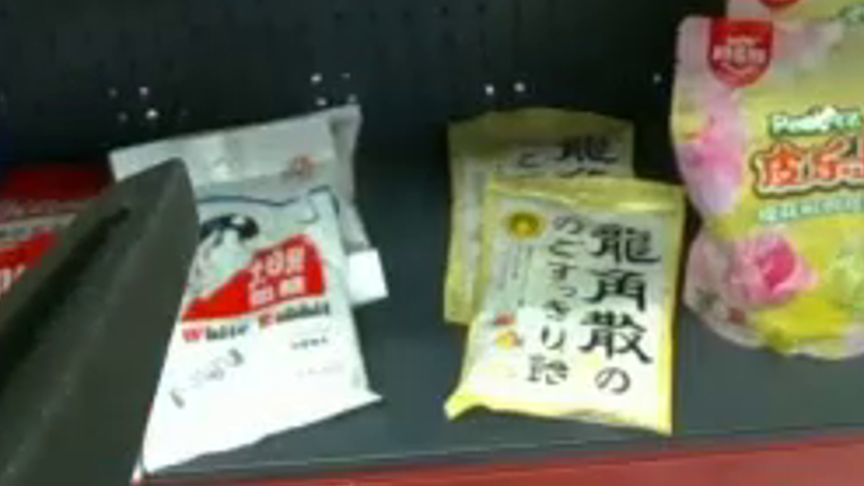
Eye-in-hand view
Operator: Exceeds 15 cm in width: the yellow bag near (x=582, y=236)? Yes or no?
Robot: no
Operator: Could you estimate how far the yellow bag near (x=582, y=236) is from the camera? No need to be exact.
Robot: 74 cm
